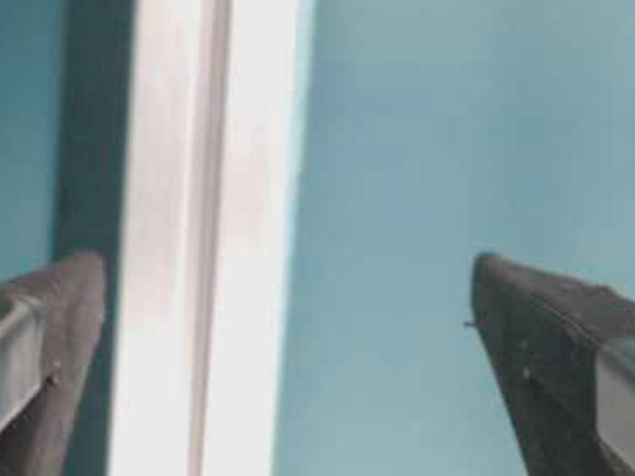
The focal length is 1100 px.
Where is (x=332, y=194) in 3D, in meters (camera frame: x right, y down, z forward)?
(0.004, -0.011, 0.281)

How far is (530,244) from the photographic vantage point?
0.935ft

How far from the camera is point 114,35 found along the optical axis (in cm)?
26.7

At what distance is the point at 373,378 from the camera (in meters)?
0.28

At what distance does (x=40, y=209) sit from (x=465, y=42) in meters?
0.12

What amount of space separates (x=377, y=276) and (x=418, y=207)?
0.068ft

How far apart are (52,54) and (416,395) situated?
0.410 ft

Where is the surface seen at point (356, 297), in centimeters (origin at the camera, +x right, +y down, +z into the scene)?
(1.0, 1.5, 28.1)

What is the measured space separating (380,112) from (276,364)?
0.07 meters

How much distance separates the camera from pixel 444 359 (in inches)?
11.12

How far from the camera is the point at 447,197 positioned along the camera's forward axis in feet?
0.93

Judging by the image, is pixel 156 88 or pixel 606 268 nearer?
pixel 156 88

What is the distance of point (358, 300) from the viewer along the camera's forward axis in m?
0.28

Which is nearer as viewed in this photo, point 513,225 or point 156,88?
point 156,88

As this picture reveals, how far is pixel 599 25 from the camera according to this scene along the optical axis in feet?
0.94

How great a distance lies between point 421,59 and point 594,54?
4.5cm

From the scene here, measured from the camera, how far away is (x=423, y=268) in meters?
0.28

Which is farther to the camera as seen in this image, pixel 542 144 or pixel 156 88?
pixel 542 144

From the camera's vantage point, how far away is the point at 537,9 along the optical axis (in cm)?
28.6

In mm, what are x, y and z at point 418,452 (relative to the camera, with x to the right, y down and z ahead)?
(26, 55, 281)
